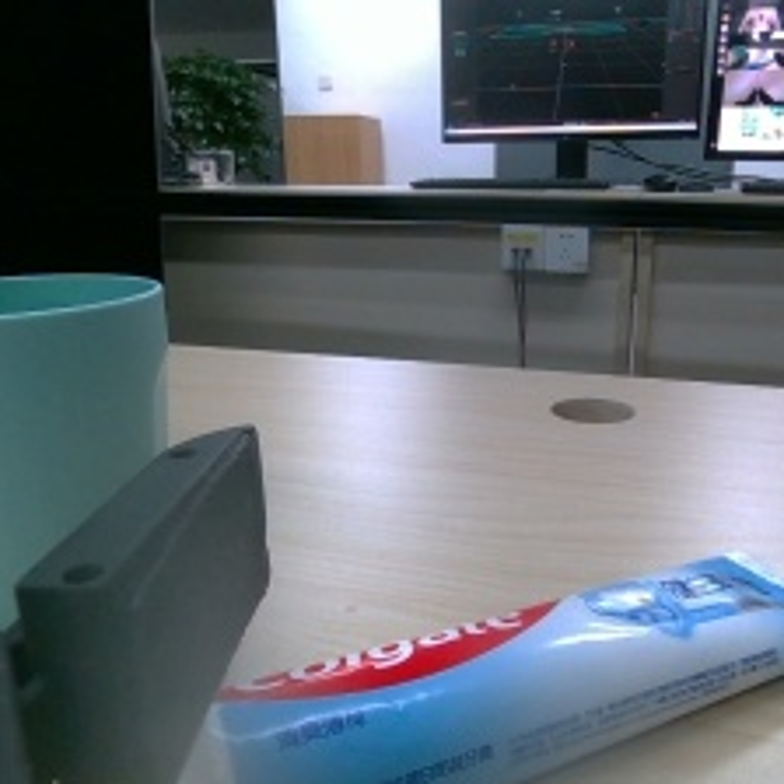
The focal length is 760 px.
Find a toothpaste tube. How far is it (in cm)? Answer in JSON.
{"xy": [369, 740], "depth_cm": 14.9}
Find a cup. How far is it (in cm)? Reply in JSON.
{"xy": [5, 365], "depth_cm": 19.4}
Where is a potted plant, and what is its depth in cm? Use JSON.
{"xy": [215, 89], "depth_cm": 226.3}
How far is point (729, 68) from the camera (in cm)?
158.0
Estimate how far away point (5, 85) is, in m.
1.268
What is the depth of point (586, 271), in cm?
145.9
